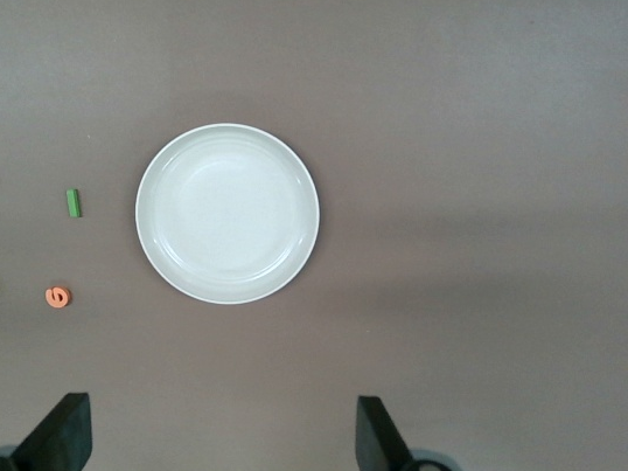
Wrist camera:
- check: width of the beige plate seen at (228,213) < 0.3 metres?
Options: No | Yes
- Yes
